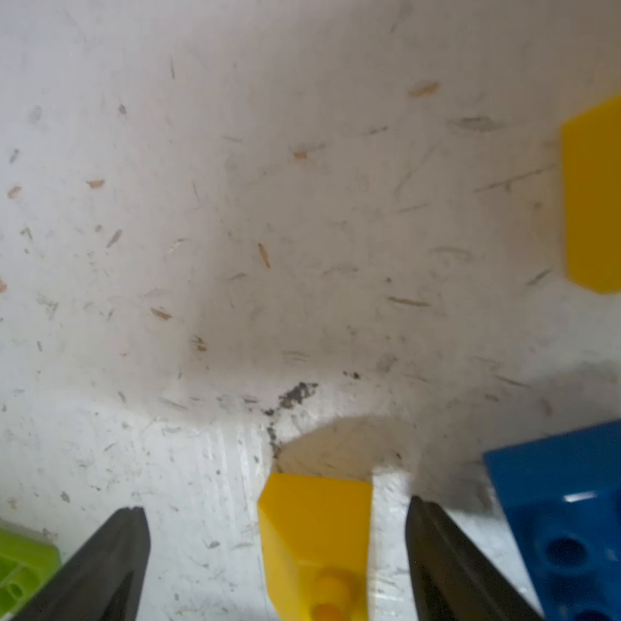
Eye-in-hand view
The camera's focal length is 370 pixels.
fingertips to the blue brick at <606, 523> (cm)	7.1
